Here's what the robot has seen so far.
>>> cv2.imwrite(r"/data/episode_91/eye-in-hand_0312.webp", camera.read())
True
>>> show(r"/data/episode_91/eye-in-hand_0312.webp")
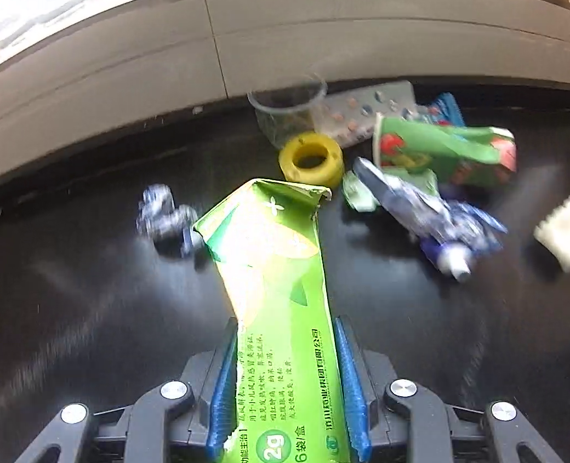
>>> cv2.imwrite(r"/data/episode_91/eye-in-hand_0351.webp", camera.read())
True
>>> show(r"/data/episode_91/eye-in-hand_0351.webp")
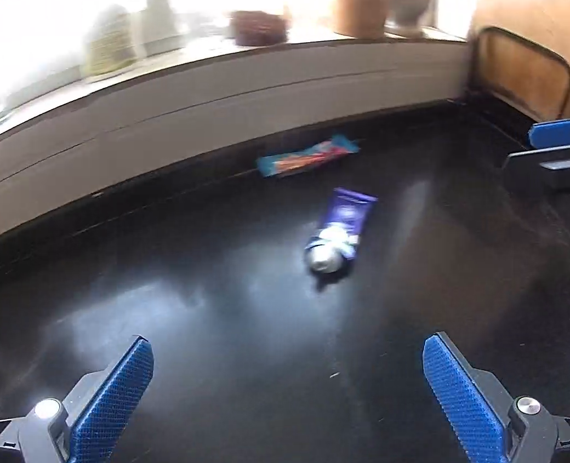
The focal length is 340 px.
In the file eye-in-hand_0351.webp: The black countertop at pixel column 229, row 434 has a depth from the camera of 9.2 inches.
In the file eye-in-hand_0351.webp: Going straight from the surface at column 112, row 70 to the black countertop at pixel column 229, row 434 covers 16.4 inches.
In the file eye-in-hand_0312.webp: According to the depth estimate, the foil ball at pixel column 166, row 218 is 10.6 inches from the camera.
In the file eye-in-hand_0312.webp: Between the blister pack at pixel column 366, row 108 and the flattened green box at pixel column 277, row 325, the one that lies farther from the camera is the blister pack.
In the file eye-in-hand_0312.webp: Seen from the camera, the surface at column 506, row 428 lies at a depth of 2.1 inches.
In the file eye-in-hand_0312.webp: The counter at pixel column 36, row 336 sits 9.8 inches from the camera.
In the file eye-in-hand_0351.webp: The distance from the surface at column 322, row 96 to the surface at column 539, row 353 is 17.7 inches.
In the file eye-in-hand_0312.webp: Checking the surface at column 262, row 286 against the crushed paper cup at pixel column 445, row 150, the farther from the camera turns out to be the crushed paper cup at pixel column 445, row 150.
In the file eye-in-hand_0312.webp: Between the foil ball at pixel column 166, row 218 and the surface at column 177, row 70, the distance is 5.8 inches.
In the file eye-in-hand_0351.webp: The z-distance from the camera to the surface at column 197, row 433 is 9.2 inches.
